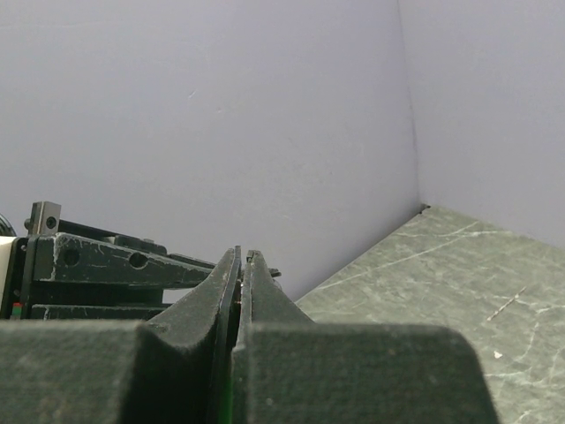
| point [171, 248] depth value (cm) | 64.1 |
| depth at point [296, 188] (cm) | 74.7 |
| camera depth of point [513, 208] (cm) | 77.3 |
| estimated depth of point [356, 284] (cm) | 79.1 |
